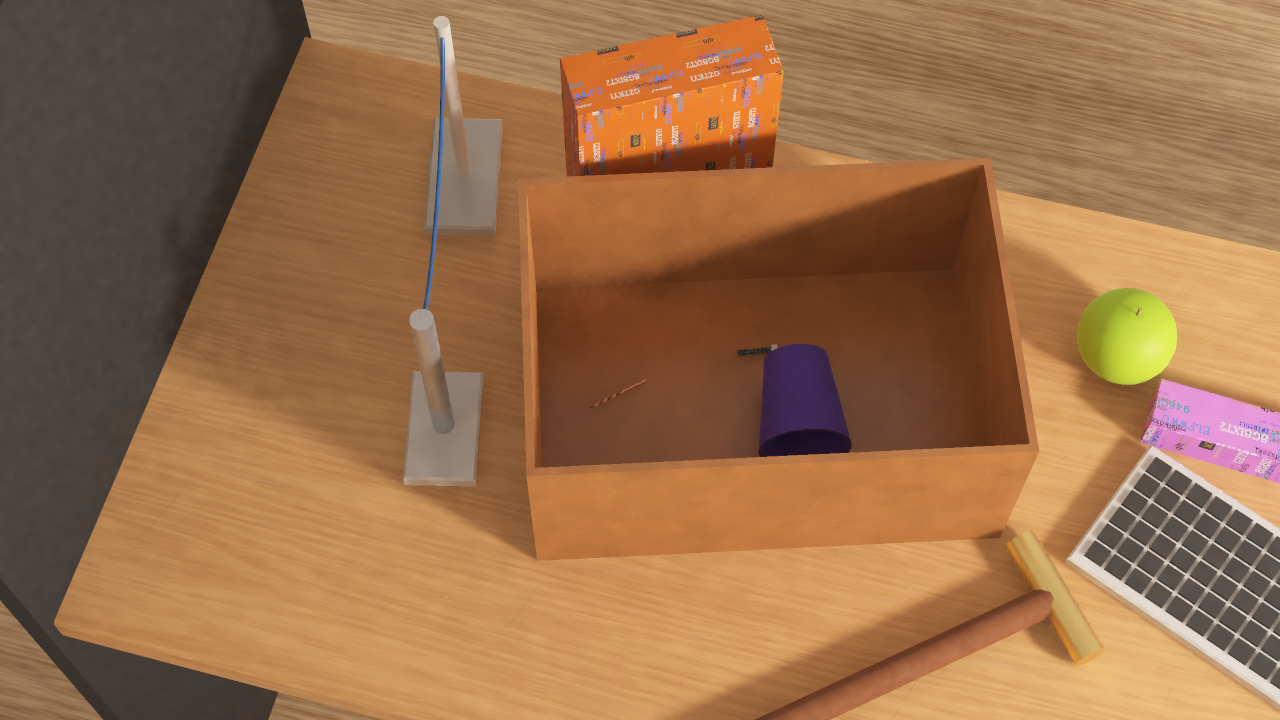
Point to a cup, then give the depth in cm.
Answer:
(801,404), 151.5 cm

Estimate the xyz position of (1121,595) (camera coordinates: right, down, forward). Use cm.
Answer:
(38.6, 18.9, 150.8)

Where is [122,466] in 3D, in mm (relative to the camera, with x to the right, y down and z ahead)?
(-433, 89, 1572)

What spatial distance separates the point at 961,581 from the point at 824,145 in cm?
115.6

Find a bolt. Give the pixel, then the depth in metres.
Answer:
[757, 350], 1.613 metres

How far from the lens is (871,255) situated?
162.8cm

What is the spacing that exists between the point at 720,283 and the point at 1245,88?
4.213 feet

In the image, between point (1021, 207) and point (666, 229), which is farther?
point (1021, 207)

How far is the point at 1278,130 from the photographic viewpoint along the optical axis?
259.4 cm

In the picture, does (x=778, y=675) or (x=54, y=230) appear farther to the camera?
(x=778, y=675)

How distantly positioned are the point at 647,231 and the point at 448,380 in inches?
8.30

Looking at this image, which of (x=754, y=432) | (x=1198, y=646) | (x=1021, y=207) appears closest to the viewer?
(x=1198, y=646)

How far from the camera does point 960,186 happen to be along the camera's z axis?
1537mm

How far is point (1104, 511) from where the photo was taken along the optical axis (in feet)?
5.052

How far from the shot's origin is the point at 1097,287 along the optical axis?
165.3cm

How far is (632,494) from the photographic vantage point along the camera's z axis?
56.05 inches

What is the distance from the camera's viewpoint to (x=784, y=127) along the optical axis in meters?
2.595

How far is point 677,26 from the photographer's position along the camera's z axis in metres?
2.674

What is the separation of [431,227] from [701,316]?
0.829 feet
